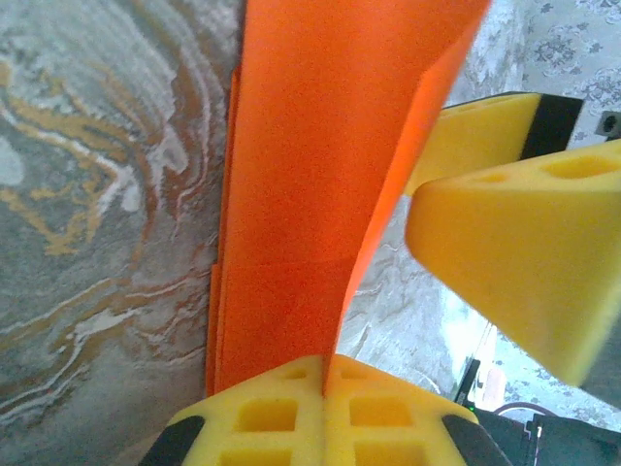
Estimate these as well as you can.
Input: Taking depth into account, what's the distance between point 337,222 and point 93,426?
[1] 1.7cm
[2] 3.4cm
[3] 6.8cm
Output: 3
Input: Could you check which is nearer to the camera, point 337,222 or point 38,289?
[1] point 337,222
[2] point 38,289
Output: 2
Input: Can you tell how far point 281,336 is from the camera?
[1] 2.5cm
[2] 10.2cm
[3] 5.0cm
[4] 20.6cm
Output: 2
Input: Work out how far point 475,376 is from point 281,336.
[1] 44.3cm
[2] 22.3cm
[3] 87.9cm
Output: 1
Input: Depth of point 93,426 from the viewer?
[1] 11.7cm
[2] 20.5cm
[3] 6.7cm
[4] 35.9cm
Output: 3
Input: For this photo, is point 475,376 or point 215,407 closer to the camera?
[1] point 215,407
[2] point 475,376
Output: 1
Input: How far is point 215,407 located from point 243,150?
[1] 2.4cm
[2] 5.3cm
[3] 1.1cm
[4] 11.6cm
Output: 2
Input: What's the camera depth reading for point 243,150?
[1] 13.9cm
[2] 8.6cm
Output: 2
